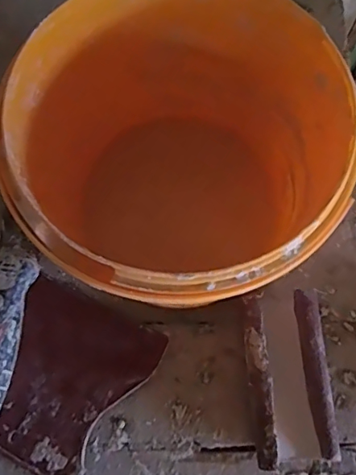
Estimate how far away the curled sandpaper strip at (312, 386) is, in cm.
29.9
